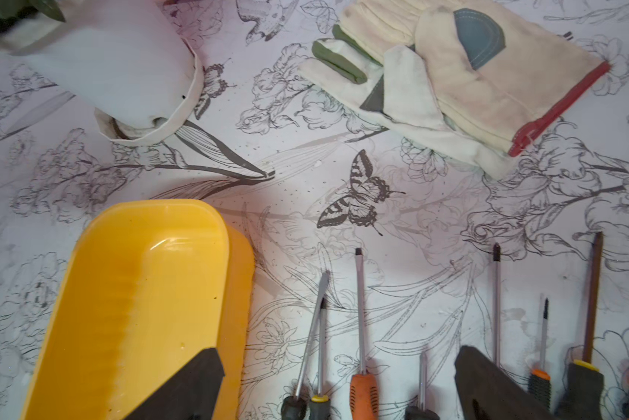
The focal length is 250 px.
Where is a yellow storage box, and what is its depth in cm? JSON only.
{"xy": [155, 297], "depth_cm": 27.5}
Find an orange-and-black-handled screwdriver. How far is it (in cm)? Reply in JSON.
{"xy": [540, 380], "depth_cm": 18.2}
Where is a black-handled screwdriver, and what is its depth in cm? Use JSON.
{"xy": [421, 419], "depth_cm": 18.0}
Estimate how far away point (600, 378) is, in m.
0.171
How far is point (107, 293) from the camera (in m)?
0.252
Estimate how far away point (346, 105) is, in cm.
28.3
